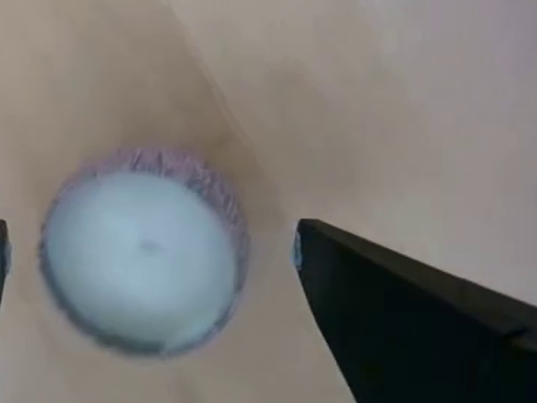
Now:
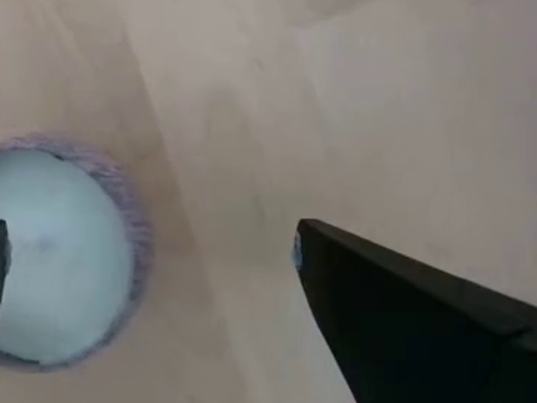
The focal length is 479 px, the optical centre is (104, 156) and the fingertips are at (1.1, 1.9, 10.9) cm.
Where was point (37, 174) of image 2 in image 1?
[133, 191]
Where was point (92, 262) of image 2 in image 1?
[195, 258]
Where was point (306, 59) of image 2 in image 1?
[370, 19]
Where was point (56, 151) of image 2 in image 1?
[150, 169]
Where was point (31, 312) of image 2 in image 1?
[145, 304]
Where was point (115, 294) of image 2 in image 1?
[223, 283]
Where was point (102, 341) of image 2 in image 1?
[216, 325]
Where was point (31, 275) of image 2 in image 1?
[138, 273]
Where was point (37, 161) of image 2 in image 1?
[133, 181]
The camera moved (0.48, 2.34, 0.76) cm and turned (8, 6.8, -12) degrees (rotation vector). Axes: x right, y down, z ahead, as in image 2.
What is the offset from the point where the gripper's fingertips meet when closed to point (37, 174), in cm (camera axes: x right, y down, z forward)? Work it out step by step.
In image 1: (133, 191)
Lens distortion: small
Without the rotation = (133, 191) rotated by (-8, -6.8, 12) degrees = (61, 258)
Disparity in y = 258 - 174 = 84 px
Pixels from centre = 258 - 156 = 102 px
Depth = (focal length · move down - pixels from centre · move ahead) / disparity = (479 · 2.34 - 102 · 0.76) / 84 = (1120.86 - 77.52) / 84 = 1043.34 / 84 = 12.4 cm
Right of the camera = (x - centre x) · depth / focal length = (37 - 104) · 12.4 / 479 = -1.7 cm
Down from the camera = (y - centre y) · depth / focal length = (174 - 156) · 12.4 / 479 = 0.5 cm
Offset = (right, down, depth) - fingertips = (-1.7, 0.5, 12.4) - (1.1, 1.9, 10.9) = (-2.8, -1.4, 1.5) cm
Between the fingers? no
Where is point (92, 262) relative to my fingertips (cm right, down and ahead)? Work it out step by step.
In image 1: (195, 258)
Lens distortion: small
Without the rotation = (195, 258) rotated by (-8, -6.8, 12) degrees = (109, 340)
Disparity in y = 340 - 262 = 78 px
Pixels from centre = 340 - 156 = 184 px
Depth = (focal length · move down - pixels from centre · move ahead) / disparity = (479 · 2.34 - 184 · 0.76) / 78 = (1120.86 - 139.84) / 78 = 981.02 / 78 = 12.6 cm
Right of the camera = (x - centre x) · depth / focal length = (92 - 104) · 12.6 / 479 = -0.3 cm
Down from the camera = (y - centre y) · depth / focal length = (262 - 156) · 12.6 / 479 = 2.8 cm
Offset = (right, down, depth) - fingertips = (-0.3, 2.8, 12.6) - (1.1, 1.9, 10.9) = (-1.4, 0.9, 1.7) cm
Between the fingers? maybe
